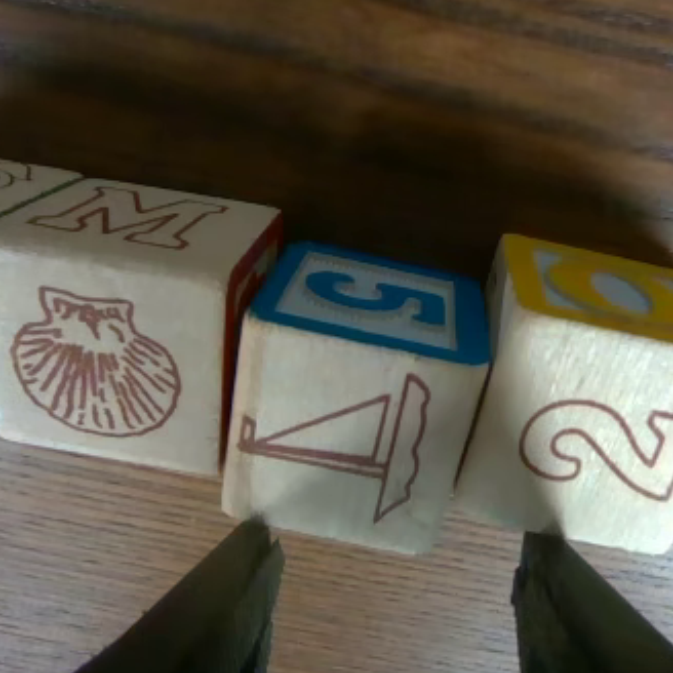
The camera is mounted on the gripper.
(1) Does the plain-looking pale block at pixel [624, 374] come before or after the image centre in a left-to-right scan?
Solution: After
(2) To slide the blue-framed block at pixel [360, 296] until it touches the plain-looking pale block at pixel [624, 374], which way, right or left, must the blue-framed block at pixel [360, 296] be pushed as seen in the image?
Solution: Right
